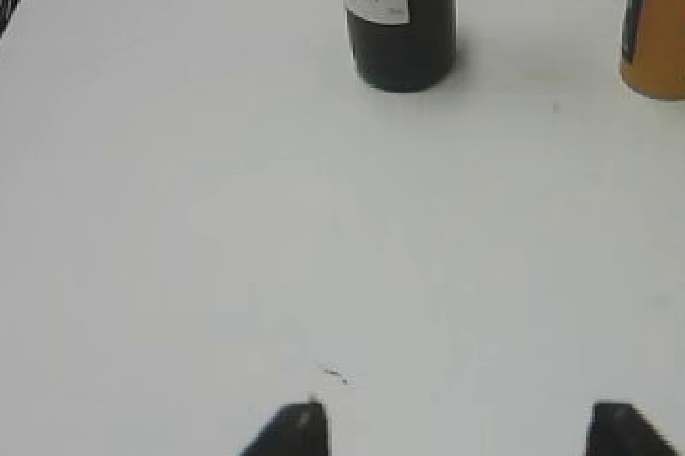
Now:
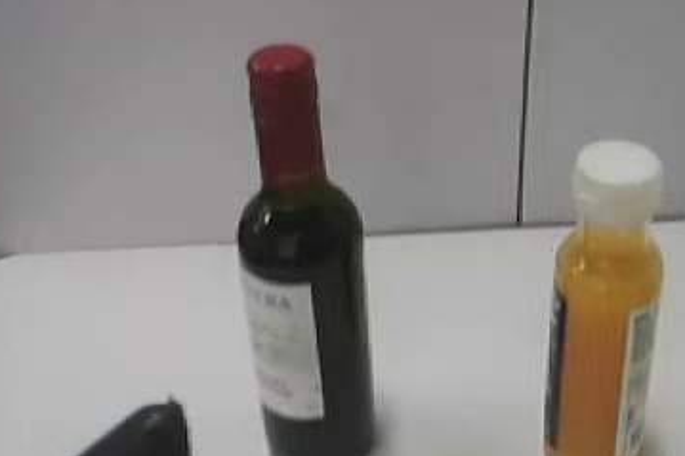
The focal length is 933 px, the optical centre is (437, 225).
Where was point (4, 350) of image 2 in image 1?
out of view
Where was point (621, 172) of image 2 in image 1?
out of view
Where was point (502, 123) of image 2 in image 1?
out of view
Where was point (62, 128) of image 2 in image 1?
out of view
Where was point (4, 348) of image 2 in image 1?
out of view
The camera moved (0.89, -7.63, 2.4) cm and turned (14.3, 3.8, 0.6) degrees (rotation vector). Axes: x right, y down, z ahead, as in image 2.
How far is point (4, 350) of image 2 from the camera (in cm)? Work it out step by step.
Match in image 1: out of view, so can't triangulate
Depth: about 57.0 cm
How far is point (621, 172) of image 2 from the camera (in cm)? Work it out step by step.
Match in image 1: out of view, so can't triangulate
Depth: about 40.3 cm
